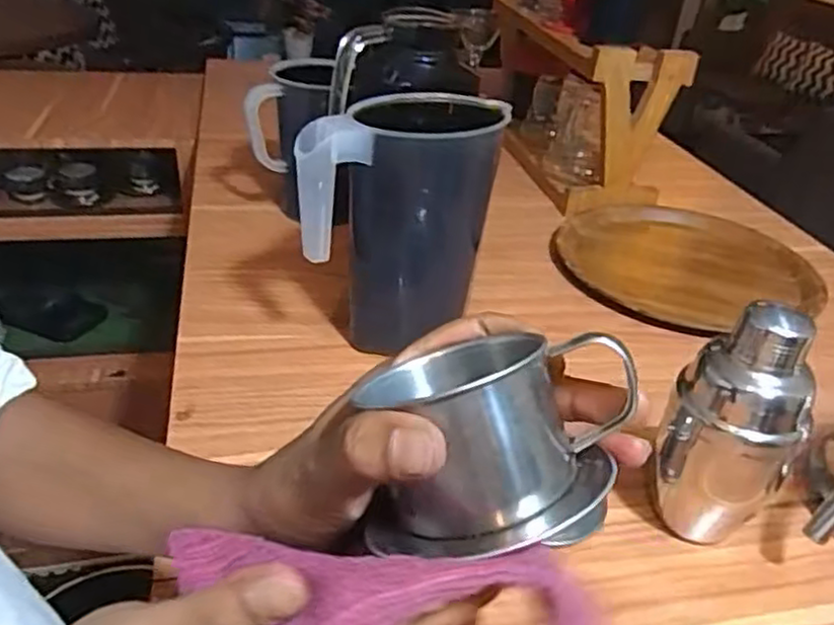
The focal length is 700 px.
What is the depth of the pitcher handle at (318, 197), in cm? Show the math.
Opposite edges: (363, 125), (304, 257)
Actual size ≈ 11.3 cm
Size in the image = √((363 − 304)² + (257 − 125)²) = 145 px
Distance from the camera = focal length × actual size / size in the image = 700 × 11.3 / 145 = 54.6 cm
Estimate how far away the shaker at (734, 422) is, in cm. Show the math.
Opposite edges: (777, 301), (696, 544)
Actual size ≈ 16.6 cm
Size in the image = √((777 − 696)² + (544 − 301)²) = 256 px
Distance from the camera = focal length × actual size / size in the image = 700 × 16.6 / 256 = 45.4 cm
